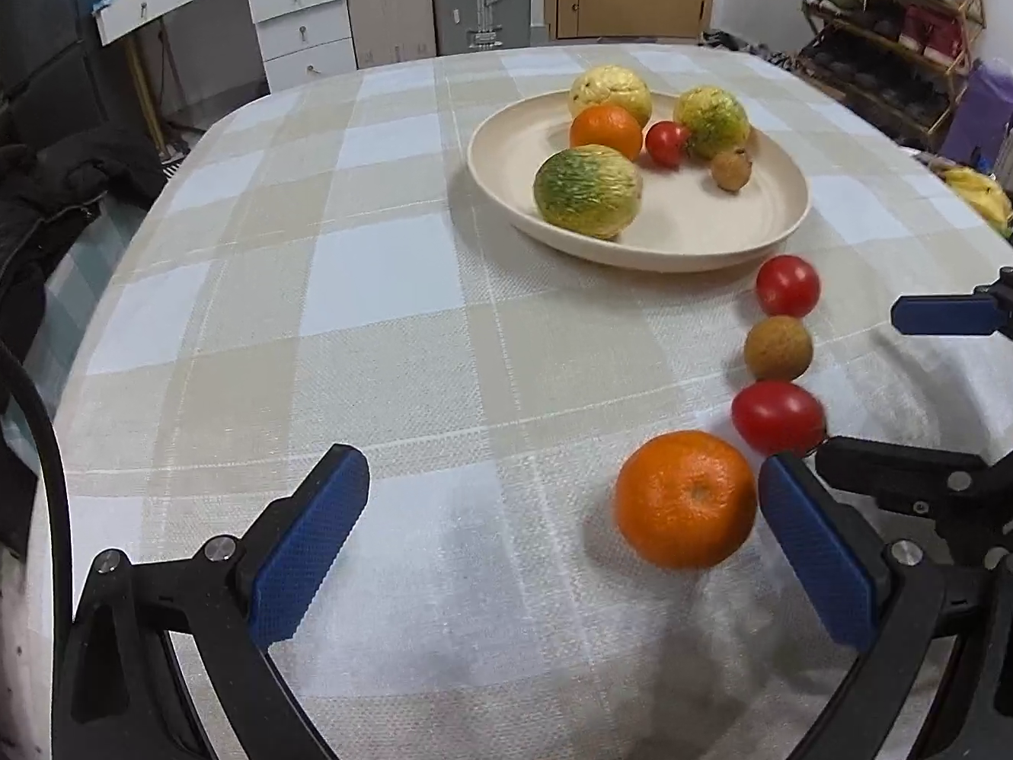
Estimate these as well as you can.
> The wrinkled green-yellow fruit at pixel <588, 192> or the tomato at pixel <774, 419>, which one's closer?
The tomato is closer.
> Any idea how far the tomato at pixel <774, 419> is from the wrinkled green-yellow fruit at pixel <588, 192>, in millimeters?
Best guess: 118 millimeters.
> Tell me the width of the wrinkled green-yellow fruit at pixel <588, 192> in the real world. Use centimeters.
Around 4.8 centimeters across.
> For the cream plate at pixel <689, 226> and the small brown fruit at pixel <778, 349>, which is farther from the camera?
The cream plate is deeper.
